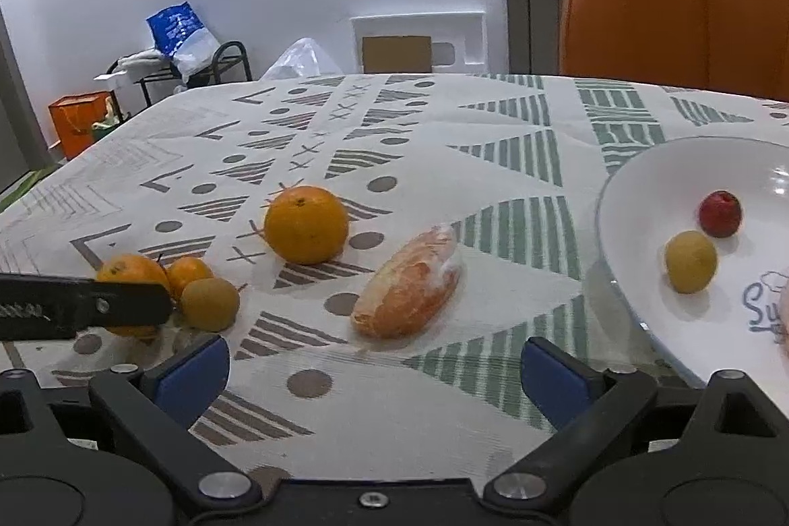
<question>To slide the red fruit at (720, 211) to the nearest side edge of the photo, which way should it move, left or right?
(A) right (B) left</question>
<answer>(A) right</answer>
<question>Imagine arms parked at each side of the frame. Which arm, right or left, would need to stretch more to reach the red fruit at (720, 211)?
(A) left (B) right</question>
<answer>(A) left</answer>
